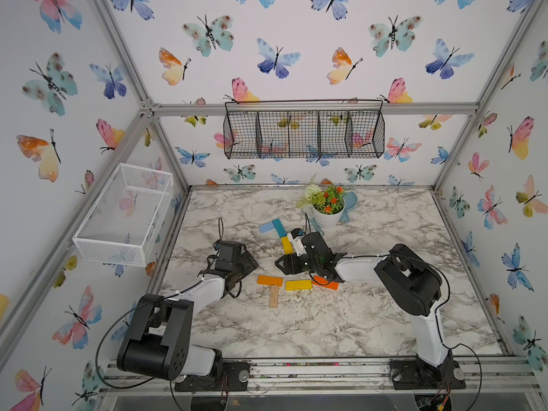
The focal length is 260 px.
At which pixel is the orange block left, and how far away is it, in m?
(261, 279), 0.938 m
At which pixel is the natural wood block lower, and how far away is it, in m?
(273, 301), 0.883 m
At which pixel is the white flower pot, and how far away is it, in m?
(329, 221), 1.036 m
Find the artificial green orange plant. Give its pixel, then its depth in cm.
(330, 201), 98.4 cm
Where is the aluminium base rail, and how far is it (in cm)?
(427, 376), 65.2 cm
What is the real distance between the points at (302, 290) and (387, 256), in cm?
42.2
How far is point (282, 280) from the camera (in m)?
0.940
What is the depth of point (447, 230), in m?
1.088
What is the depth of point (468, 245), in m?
1.055
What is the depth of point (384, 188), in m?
1.242
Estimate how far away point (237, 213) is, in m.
1.144
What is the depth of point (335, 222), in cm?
104.2
